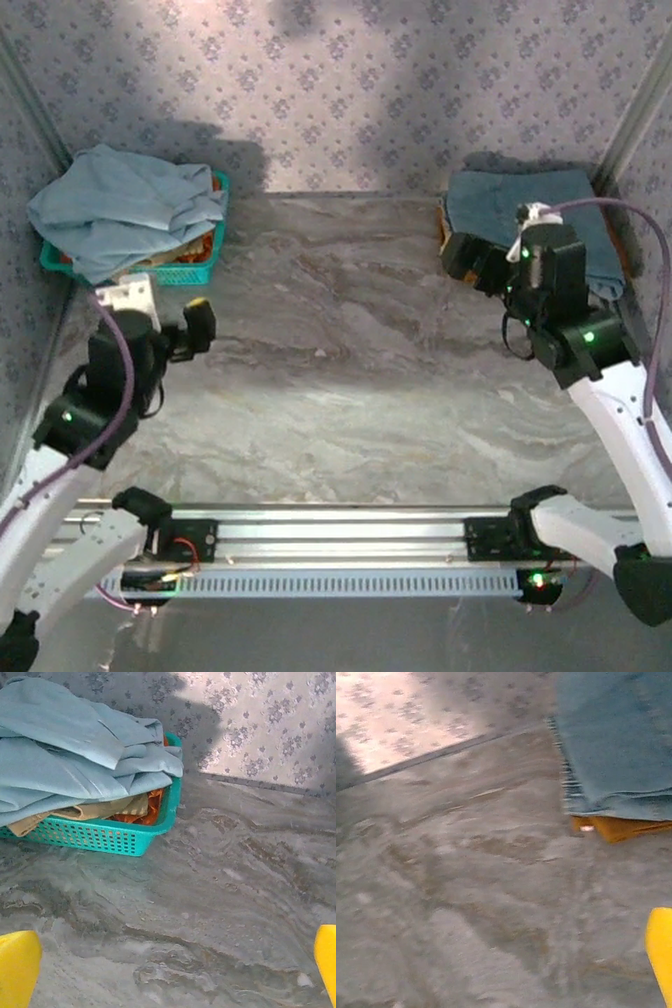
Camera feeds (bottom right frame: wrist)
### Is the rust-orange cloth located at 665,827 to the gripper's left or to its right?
right

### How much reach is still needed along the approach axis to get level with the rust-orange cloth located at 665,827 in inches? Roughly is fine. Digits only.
10

